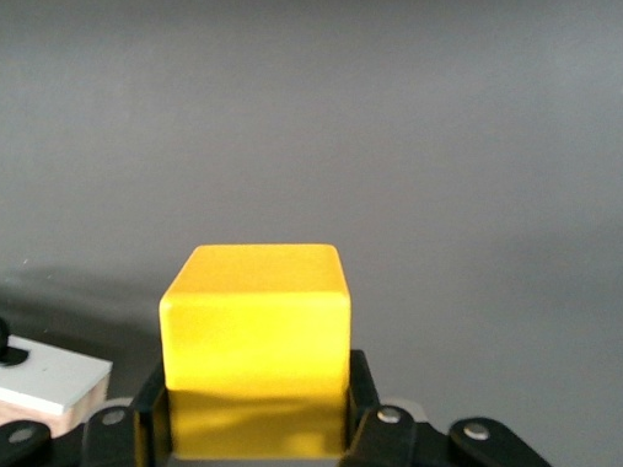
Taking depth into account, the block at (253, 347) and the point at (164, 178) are 16 in apart.
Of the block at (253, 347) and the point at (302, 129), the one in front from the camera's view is the block at (253, 347).
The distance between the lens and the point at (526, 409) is 21 in.
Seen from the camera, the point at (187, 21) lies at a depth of 19 in.
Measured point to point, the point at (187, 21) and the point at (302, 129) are 6 in apart.
